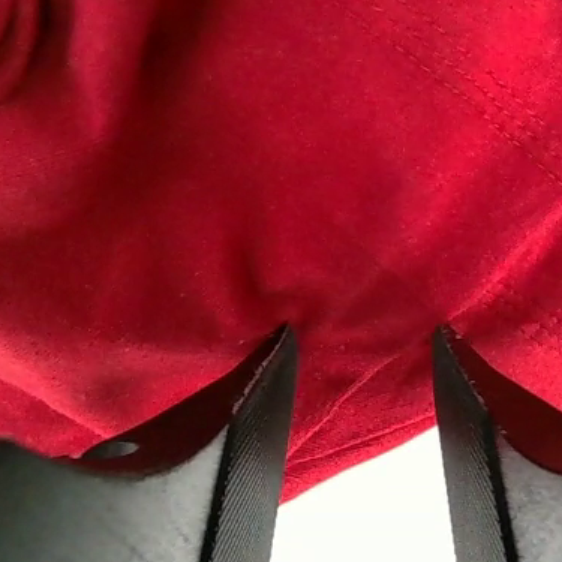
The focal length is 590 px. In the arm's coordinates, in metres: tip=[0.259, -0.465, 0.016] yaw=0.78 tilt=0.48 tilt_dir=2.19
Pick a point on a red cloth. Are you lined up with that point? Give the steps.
Red cloth: at (185, 126)
Going straight down, the gripper lands at: (360, 335)
Error right in the image ≈ -0.034 m
Error up in the image ≈ 0.055 m
Image right, in the arm's axes = (cos(yaw), sin(yaw)) = (cos(0.78), sin(0.78)) = (0.711, 0.703)
Image up, in the arm's axes = (-sin(yaw), cos(yaw)) = (-0.703, 0.711)
Move = error right · image right + error up · image up = -0.034 · (0.711, 0.703) + 0.055 · (-0.703, 0.711) = (-0.063, 0.015) m
Goal = tip + move = (0.259, -0.465) + (-0.063, 0.015) = (0.196, -0.450) m
Length of the move = √((-0.063)² + 0.015²) = 0.065 m
Lined up (within 0.02 m)? 0.065 ≥ 0.02, so no
